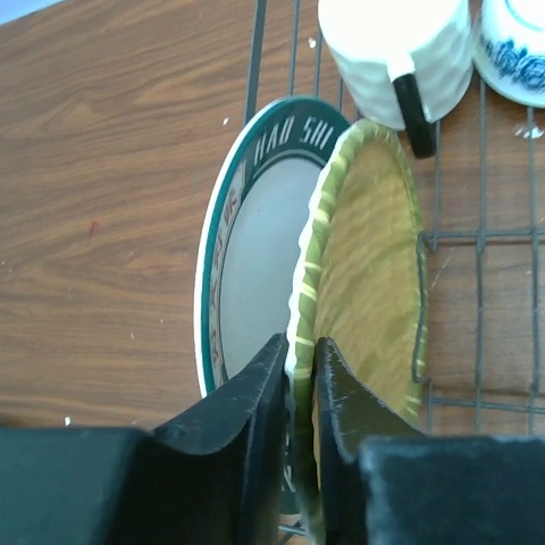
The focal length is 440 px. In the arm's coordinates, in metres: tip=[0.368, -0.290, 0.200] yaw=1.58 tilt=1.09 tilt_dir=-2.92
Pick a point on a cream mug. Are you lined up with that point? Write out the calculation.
Cream mug: pixel (402, 51)
Spot straight below the gripper: (366, 356)
Offset right in the picture ≈ 0.024 m
Offset up in the picture ≈ 0.165 m
Picture right, in the arm's axes = (cos(yaw), sin(yaw)) = (cos(1.58), sin(1.58)) = (-0.009, 1.000)
Picture up, in the arm's axes = (-sin(yaw), cos(yaw)) = (-1.000, -0.009)
Move = offset right × picture right + offset up × picture up = 0.024 × (-0.009, 1.000) + 0.165 × (-1.000, -0.009) = (-0.165, 0.023) m
Target = tip + move = (0.368, -0.290) + (-0.165, 0.023) = (0.203, -0.267) m
Length of the move = √((-0.165)² + 0.023²) = 0.167 m
Lined up (within 0.02 m)? 0.167 ≥ 0.02, so no
